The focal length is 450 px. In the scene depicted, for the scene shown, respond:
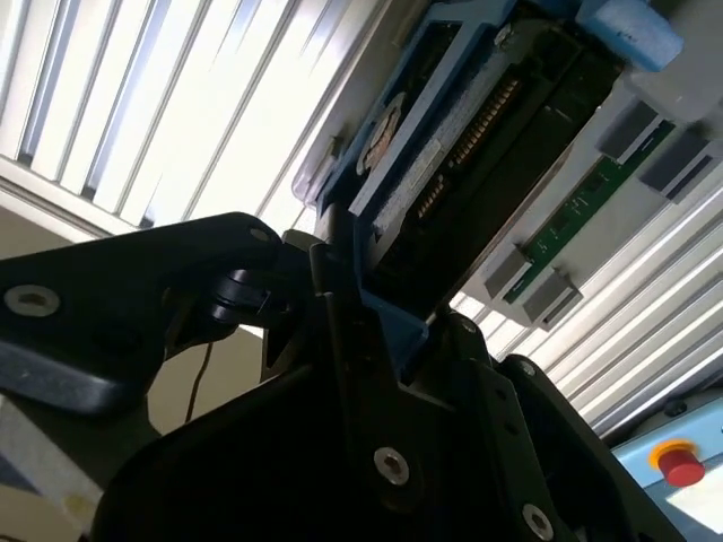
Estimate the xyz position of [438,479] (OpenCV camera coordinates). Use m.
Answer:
(0.012, 0.033, 0.071)

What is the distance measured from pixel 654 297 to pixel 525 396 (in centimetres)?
28.1

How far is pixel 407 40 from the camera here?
0.789 feet

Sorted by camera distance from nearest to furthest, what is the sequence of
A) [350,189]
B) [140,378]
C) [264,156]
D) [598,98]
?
[140,378]
[598,98]
[350,189]
[264,156]

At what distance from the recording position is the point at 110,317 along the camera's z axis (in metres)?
0.071

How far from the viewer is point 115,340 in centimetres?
6.8

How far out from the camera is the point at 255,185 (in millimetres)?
287

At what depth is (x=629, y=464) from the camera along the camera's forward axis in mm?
370

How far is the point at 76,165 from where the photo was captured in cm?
28.2

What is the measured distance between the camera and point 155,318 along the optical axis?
0.075 m

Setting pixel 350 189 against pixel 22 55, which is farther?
pixel 22 55

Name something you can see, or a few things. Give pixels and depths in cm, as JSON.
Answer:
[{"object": "disk", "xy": [452, 147], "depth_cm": 11.5}]

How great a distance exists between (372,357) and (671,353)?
1.207 feet

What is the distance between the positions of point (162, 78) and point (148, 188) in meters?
0.070

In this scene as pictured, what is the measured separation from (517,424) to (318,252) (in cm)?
6.1

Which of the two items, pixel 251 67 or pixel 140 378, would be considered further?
pixel 251 67

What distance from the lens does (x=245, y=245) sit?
0.103 meters

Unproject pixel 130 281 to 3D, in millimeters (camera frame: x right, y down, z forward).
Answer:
(-41, 2, 79)
